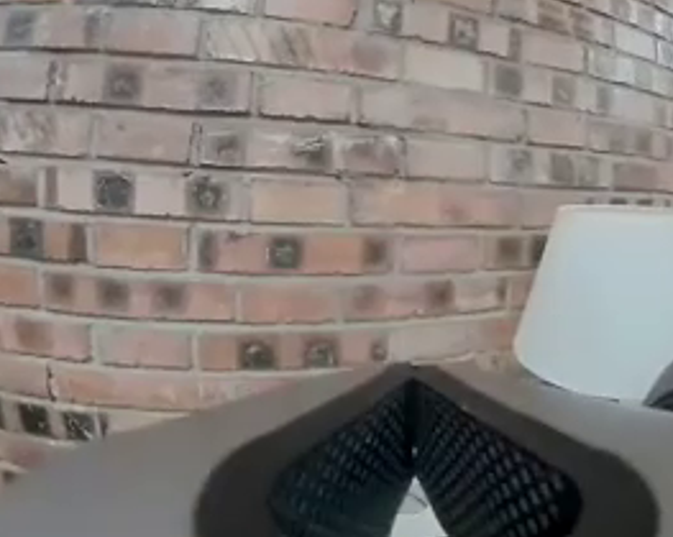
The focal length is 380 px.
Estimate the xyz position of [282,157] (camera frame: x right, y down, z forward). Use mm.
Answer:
(-64, -125, 430)

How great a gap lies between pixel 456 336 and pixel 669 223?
12.02 inches

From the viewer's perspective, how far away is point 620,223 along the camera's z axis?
296 millimetres

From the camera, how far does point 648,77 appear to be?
47.7 cm

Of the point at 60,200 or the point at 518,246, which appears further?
the point at 518,246

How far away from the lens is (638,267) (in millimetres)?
287

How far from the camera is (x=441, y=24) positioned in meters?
0.41

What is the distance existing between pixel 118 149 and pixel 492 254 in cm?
48.3

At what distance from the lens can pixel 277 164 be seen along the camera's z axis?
1.413 ft

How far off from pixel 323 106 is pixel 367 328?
0.919 feet

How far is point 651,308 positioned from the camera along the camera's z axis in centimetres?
28.2

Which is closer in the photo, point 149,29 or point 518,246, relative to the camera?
point 149,29

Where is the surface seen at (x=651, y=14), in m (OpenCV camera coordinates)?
(0.561, -0.433, 0.449)

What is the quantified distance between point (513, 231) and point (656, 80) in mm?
412

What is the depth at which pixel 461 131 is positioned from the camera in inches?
17.83

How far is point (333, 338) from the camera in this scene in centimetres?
49.2

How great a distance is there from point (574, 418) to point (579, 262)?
32.0cm

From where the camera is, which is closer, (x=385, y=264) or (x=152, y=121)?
(x=152, y=121)

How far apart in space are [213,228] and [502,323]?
1.330 ft

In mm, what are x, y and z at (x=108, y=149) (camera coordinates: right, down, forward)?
(-261, -122, 400)

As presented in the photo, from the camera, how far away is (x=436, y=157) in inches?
17.95
